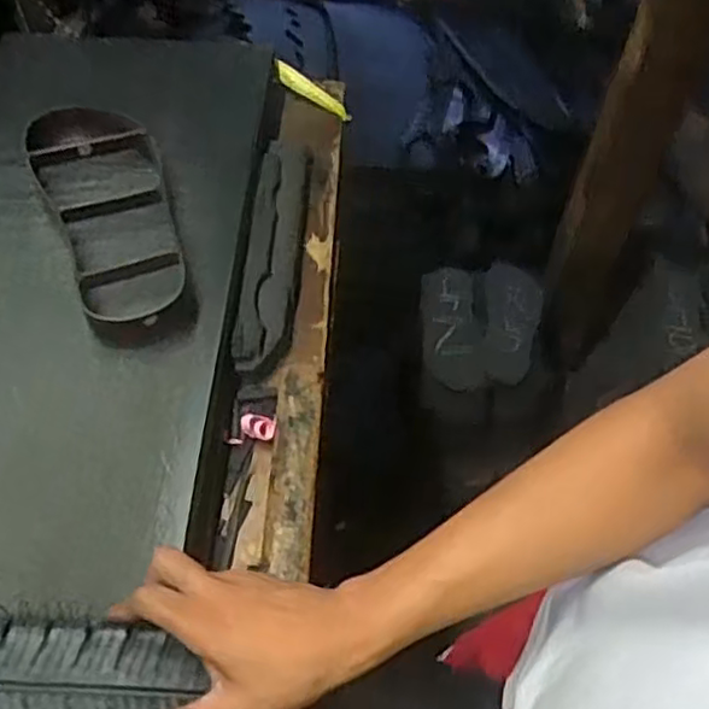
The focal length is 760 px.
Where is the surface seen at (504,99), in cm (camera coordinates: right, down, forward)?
(42.3, -71.9, 213.9)

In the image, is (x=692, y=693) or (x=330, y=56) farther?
(x=330, y=56)

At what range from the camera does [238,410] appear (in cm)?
63.7

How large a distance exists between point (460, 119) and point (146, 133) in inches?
51.84

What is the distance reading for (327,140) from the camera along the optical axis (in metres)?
0.871

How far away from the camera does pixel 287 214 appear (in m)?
0.760

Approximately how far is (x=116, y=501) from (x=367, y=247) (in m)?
1.469

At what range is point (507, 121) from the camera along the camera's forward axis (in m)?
1.973

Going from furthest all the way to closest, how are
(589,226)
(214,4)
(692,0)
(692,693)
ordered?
1. (214,4)
2. (589,226)
3. (692,0)
4. (692,693)

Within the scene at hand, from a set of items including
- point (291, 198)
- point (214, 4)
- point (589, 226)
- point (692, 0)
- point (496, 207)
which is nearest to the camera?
point (291, 198)

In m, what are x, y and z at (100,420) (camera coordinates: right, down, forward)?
(-0.195, 0.050, 0.582)

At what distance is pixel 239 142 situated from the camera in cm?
74.5

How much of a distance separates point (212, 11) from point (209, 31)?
0.248 ft

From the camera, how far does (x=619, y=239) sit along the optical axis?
1.559 meters

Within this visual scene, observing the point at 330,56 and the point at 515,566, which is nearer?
the point at 515,566

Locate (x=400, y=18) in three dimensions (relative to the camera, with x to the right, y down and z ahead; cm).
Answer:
(13.6, -98.2, 221.8)

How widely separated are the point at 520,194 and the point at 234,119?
1.359 m

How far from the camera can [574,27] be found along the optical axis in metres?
2.480

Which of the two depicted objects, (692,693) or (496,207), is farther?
(496,207)

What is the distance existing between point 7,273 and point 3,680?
1.113 feet

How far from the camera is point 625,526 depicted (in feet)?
1.410

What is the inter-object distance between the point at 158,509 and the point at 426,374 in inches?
34.24

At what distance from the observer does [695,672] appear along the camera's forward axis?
1.013ft
